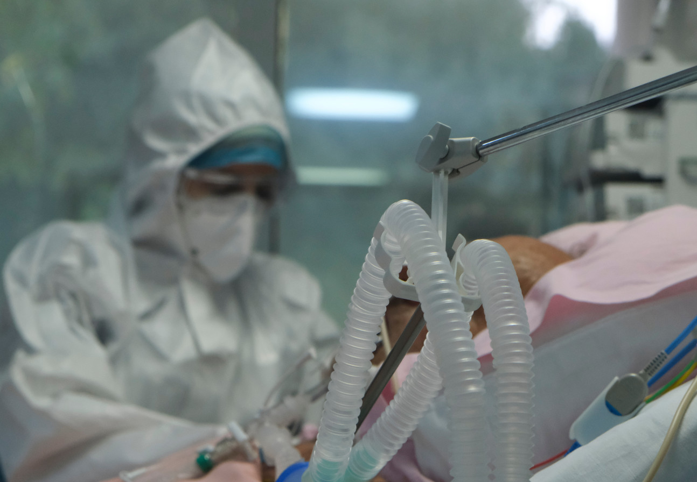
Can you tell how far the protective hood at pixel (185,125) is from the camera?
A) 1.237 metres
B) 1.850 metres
A) 1.237 metres
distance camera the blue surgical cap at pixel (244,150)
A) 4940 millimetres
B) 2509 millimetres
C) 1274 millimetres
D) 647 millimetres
C) 1274 millimetres
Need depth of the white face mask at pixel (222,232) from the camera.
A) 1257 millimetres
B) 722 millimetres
A) 1257 millimetres
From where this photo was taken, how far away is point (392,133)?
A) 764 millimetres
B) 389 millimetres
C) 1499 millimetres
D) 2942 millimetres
C) 1499 millimetres
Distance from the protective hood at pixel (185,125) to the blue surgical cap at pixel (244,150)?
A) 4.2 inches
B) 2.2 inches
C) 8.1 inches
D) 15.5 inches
A) 4.2 inches
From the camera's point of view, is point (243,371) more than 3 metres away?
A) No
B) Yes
A) No
